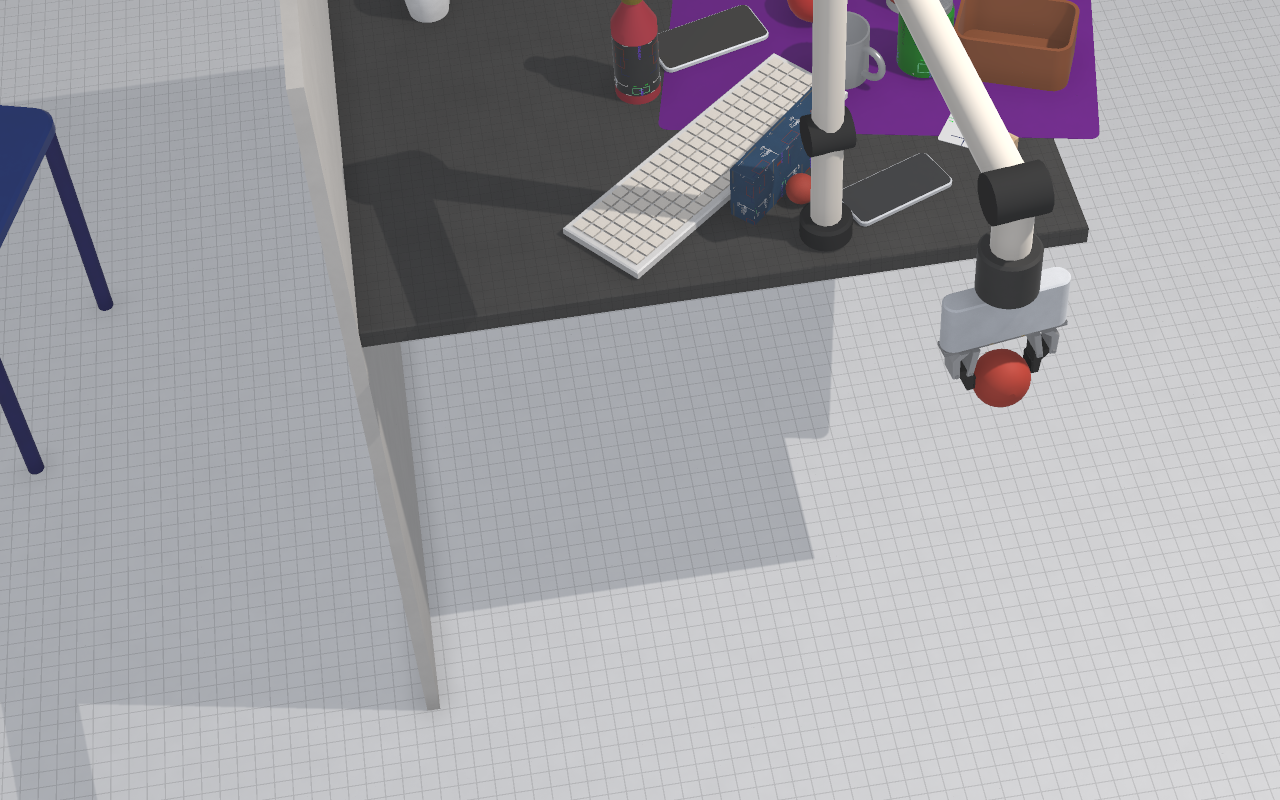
**Question:** what depth is pixel (1161, 669) at
**Answer:** 3.49m

**Question:** Which would the camera see as farther away: the ball at (799, 188) or pixel (547, 449)?
**Answer:** pixel (547, 449)

**Question:** Check whether the distance from the camera to the bin at (1020, 41) exceeds 2m.
**Answer:** yes

**Question:** What depth does the camera see the keyboard at (687, 172) at?
**Answer:** 2.98m

**Question:** Distance, the phone at (709, 38) to the ball at (799, 188)?
**Answer:** 0.35m

**Question:** How much is the distance from pixel (779, 787) to the keyboard at (687, 172)?
**Answer:** 0.98m

**Question:** What depth does the camera see the phone at (709, 38) at?
**Answer:** 3.16m

**Question:** Verify: pixel (728, 490) has smaller depth from the camera than pixel (902, 34).
**Answer:** no

